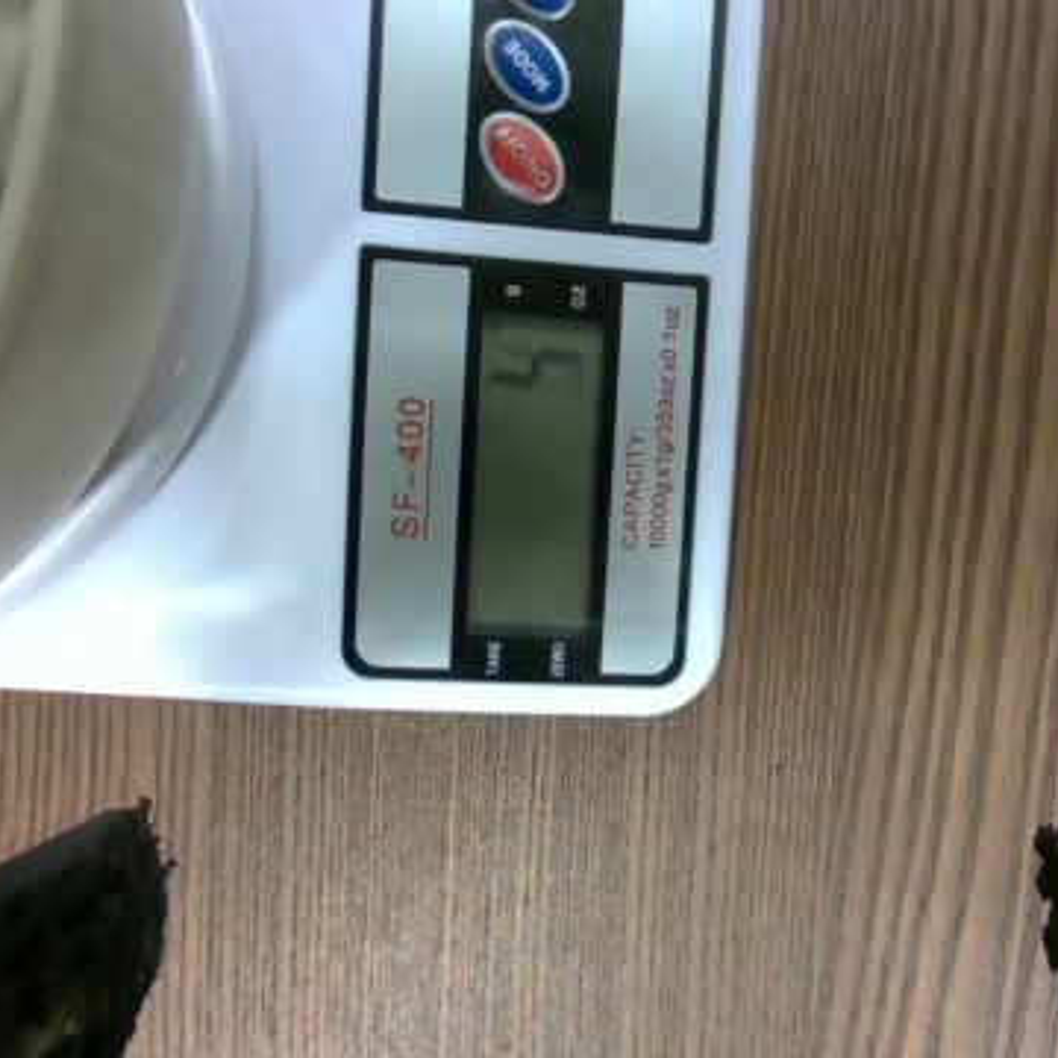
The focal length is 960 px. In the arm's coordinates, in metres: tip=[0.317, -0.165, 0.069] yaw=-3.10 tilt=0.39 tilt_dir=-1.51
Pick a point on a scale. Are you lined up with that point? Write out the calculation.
Scale: pixel (539, 357)
Where the gripper would land: (628, 708)
Gap right in the image: about -0.015 m
Gap up in the image: about 0.058 m
Image right, in the arm's axes = (cos(yaw), sin(yaw)) = (cos(-3.10), sin(-3.10)) = (-0.999, -0.042)
Image up, in the arm's axes = (-sin(yaw), cos(yaw)) = (0.042, -0.999)
Move = gap right * image right + gap up * image up = -0.015 * (-0.999, -0.042) + 0.058 * (0.042, -0.999) = (0.017, -0.057) m
Goal = tip + move = (0.317, -0.165) + (0.017, -0.057) = (0.334, -0.222) m
Length of the move = sqrt(0.017^2 + (-0.057)^2) = 0.059 m
Lined up (within 0.02 m)? 0.059 >= 0.02, so no
